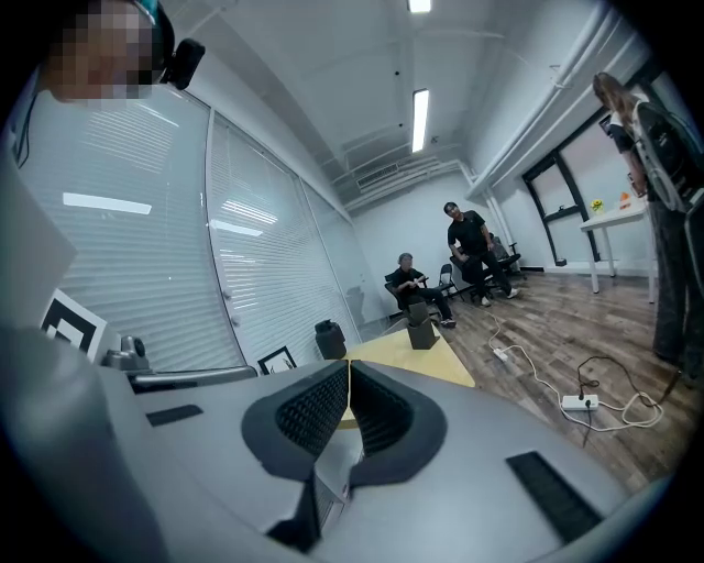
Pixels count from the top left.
Operator: Can you tell how far the spot at (359, 293) is from the camera? Roughly is fine. Tell me briefly.
Robot: Around 220 centimetres.
Operator: Can you tell how far the spot at (322, 298) is from the camera? Roughly is fine. Tell me briefly.
Robot: Around 124 centimetres.
Operator: Can you tell how far the spot at (343, 256) is from the camera? Roughly is fine. Tell me briefly.
Robot: Around 218 centimetres.
Operator: Can you tell how far the spot at (400, 164) is from the camera? Roughly is fine. Tell me briefly.
Robot: Around 319 centimetres.
Operator: Can you tell how far the spot at (373, 133) is from the camera? Roughly is fine. Tell me briefly.
Robot: Around 246 centimetres.
Operator: Can you tell how far the spot at (424, 241) is from the camera? Roughly is fine. Tell me briefly.
Robot: Around 361 centimetres.
